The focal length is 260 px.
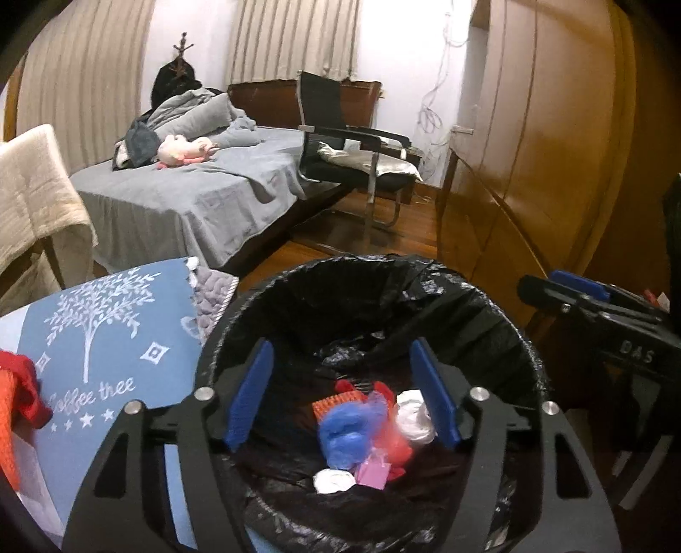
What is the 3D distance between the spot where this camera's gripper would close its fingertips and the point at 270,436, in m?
0.162

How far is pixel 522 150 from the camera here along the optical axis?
44.1cm

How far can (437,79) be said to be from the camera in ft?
5.780

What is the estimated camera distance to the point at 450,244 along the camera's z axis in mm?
1167

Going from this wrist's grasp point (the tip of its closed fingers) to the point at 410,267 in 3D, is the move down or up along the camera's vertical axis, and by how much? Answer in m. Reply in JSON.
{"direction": "up", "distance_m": 0.050}

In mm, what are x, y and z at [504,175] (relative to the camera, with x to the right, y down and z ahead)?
(427, -273, 556)

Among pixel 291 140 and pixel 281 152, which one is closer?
pixel 281 152

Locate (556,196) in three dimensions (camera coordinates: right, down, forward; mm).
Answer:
(336, -131, 293)

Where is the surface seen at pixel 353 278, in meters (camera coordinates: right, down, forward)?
(0.014, -0.001, 0.340)

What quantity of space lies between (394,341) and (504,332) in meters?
0.146

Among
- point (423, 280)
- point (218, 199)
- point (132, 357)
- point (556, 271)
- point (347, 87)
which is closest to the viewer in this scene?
point (556, 271)

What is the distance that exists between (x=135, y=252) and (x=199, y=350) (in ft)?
3.062

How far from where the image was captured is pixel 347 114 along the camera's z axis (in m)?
2.112

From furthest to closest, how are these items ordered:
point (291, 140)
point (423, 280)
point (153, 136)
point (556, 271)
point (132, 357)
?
point (291, 140) → point (153, 136) → point (423, 280) → point (132, 357) → point (556, 271)

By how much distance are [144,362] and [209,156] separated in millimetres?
1105

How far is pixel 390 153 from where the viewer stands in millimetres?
1431

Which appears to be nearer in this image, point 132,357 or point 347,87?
point 132,357

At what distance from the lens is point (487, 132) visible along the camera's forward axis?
0.755 metres

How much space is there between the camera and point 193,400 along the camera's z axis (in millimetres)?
69

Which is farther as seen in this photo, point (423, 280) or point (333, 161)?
point (333, 161)

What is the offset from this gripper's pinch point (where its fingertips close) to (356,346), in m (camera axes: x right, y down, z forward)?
(0.022, 0.065, 0.248)

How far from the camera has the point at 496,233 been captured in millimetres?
562

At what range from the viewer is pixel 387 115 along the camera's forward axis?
2.102 m

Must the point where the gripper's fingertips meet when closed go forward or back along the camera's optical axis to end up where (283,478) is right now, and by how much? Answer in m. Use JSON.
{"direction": "forward", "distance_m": 0.041}

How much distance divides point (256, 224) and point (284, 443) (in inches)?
37.11

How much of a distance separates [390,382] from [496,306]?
0.178 m

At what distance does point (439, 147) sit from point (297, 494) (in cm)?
257.7
